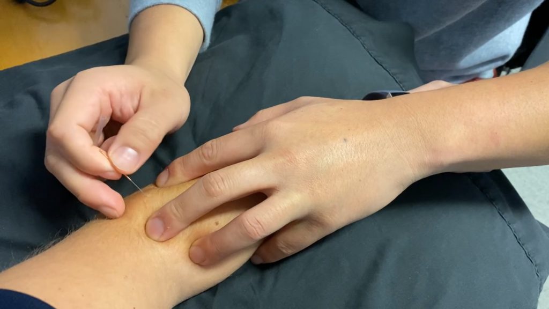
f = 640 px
(1) Compute the depth of the acupuncture needle at pixel x=124, y=175 in camera coordinates.
A: 22.1 in
B: 15.4 in
Solution: B
(2) Now find how far the point at x=469, y=230 is from the acupuncture needle at pixel x=124, y=175.
A: 8.7 in
B: 5.0 in
Solution: A
(3) what depth is the point at x=2, y=118 at
A: 9.3 in
B: 17.2 in
C: 5.0 in
D: 31.8 in
Solution: B
(4) Can you estimate how far the point at x=2, y=118 is from the point at x=418, y=224?
A: 11.3 in
B: 17.4 in
Solution: A
(5) What's the distance from my viewpoint to the point at x=371, y=237?
A: 8.4 in
B: 16.1 in
Solution: B
